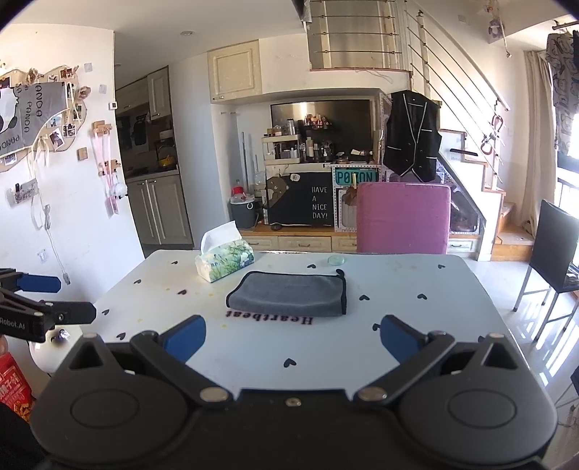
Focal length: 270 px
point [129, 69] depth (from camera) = 1.660 meters
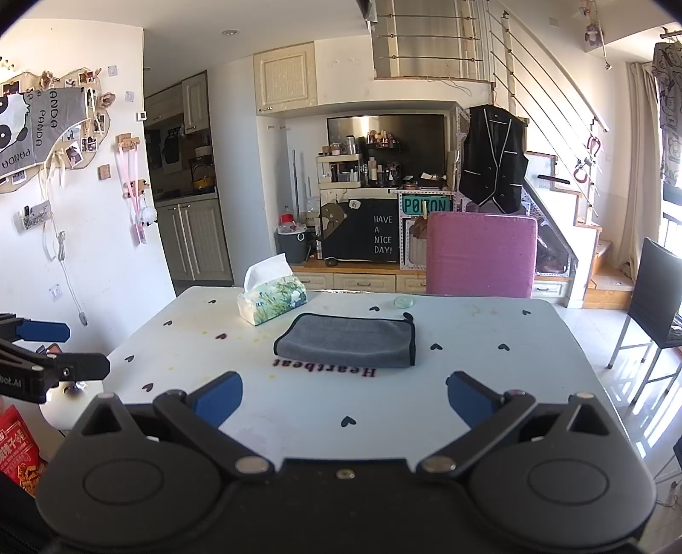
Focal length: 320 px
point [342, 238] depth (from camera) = 2.406 meters
